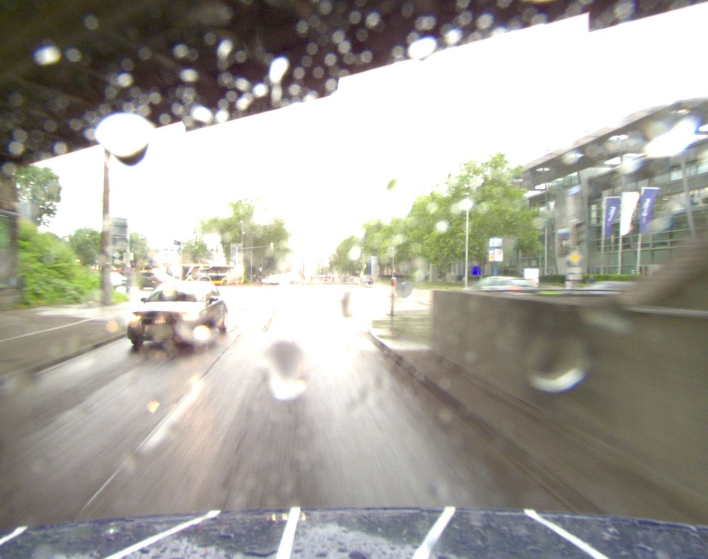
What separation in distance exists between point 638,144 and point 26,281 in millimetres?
64426

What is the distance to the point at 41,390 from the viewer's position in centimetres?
620

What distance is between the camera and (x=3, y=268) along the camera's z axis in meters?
14.8

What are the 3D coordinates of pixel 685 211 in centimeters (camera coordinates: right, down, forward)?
(3716, -784, 5800)

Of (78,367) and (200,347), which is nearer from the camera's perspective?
(78,367)

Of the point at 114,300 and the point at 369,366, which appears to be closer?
the point at 369,366

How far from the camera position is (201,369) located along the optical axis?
792 centimetres

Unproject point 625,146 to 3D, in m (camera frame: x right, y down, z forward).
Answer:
(31.88, -16.05, 60.00)

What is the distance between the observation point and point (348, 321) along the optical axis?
15.7 m

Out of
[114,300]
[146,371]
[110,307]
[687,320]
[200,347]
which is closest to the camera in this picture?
[687,320]

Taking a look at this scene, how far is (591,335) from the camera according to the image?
3.60 meters

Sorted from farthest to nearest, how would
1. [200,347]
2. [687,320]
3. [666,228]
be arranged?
1. [666,228]
2. [200,347]
3. [687,320]

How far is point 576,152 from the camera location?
63.2 meters

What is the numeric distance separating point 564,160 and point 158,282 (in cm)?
5630

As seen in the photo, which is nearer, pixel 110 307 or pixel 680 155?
pixel 110 307

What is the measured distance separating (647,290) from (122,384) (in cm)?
708

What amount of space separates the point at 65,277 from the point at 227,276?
4749 centimetres

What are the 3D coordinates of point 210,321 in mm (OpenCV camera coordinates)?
(-3400, 972, 10250)

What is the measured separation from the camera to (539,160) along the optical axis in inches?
2653

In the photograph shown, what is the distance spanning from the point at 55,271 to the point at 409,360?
2052cm

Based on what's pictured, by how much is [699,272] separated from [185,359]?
7.97 m

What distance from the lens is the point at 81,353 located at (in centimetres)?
893

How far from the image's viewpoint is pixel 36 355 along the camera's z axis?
8355 millimetres
